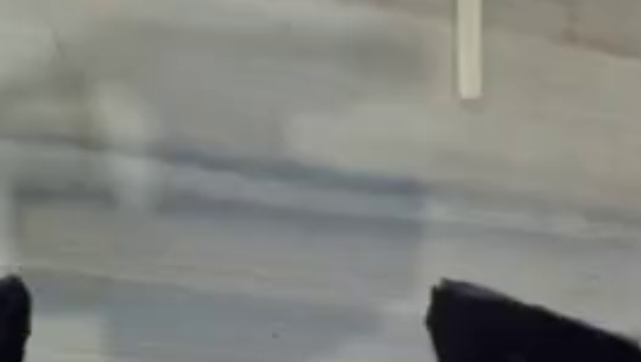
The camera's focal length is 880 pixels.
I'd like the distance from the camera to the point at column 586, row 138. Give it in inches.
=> It's about 18.6 in away.
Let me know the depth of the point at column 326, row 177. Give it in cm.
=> Roughly 43.0 cm.
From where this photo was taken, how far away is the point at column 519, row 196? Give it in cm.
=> Around 46.4 cm.
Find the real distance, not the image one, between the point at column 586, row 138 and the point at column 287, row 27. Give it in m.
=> Around 0.169 m.
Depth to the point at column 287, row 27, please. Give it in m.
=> 0.414 m from the camera.
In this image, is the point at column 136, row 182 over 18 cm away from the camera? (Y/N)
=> Y
